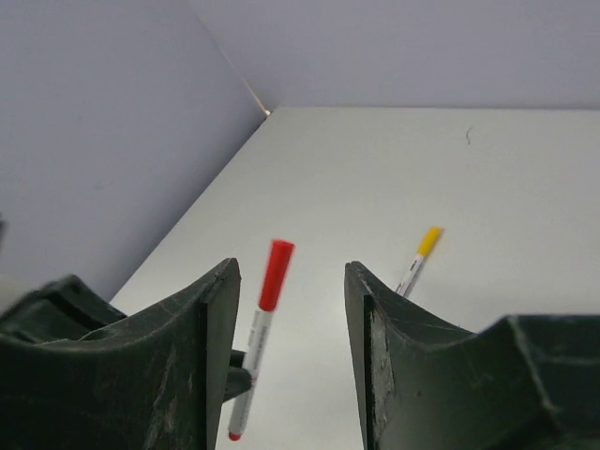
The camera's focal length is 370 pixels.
[request] Keeping the yellow cap at [427, 243] where it is, which way must the red cap at [282, 248] be moved to reach it, right or left?
[reply] right
[request] For the red cap at [282, 248] to reach the yellow cap at [427, 243], which depth direction relative to the camera is needed: farther or closer?
[reply] farther
